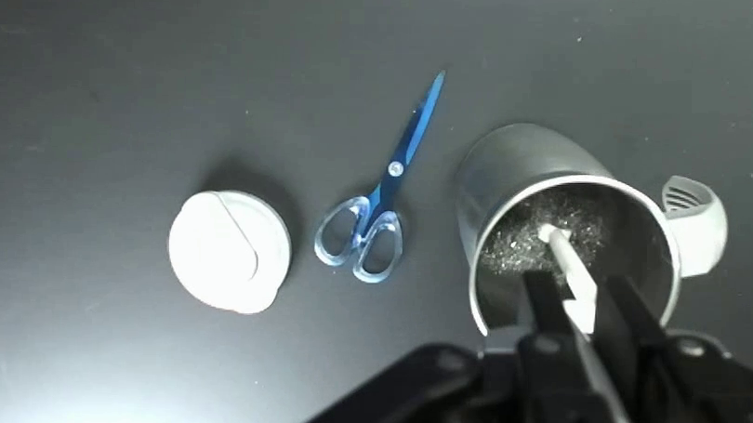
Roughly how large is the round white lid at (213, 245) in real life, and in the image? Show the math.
Real span ~ 8.8 cm
Edge pixels: (169, 235), (288, 264)
Apparent span = sqrt((288 - 169)**2 + (264 - 235)**2) = 122 px
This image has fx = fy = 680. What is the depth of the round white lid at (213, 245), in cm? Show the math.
Depth = focal length * real span / apparent span = 680 * 8.8 / 122 = 49.0 cm
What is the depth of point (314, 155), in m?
0.494
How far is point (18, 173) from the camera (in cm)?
49.8
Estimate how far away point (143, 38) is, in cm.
47.5
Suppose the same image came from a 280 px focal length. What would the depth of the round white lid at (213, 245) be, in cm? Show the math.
Depth = focal length * real span / apparent span = 280 * 8.8 / 122 = 20.2 cm
